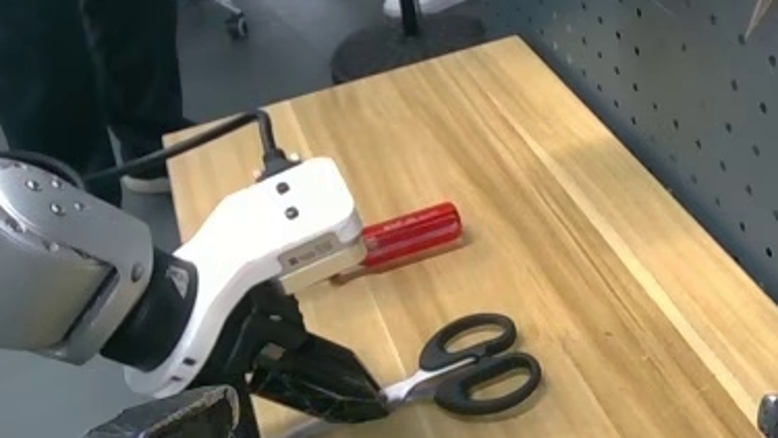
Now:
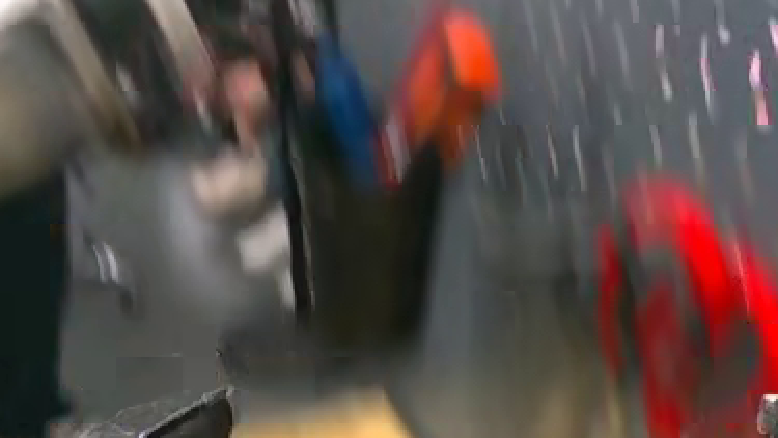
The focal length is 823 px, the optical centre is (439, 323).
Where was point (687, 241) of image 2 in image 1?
out of view
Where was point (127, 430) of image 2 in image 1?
on the gripper
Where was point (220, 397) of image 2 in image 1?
on the gripper
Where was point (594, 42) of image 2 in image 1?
out of view
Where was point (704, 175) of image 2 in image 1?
out of view
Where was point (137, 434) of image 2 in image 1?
on the gripper
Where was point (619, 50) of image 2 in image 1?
out of view
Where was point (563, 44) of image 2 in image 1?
out of view
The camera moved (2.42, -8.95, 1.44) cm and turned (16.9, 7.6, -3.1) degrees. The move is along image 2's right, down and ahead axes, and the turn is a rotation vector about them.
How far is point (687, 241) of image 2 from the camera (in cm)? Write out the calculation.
Same point in image 1: out of view, so can't triangulate
Depth ≈ 29.5 cm
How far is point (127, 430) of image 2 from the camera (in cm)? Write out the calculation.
Same point in image 1: it moves with the camera, so can't triangulate
Depth ≈ 8.1 cm
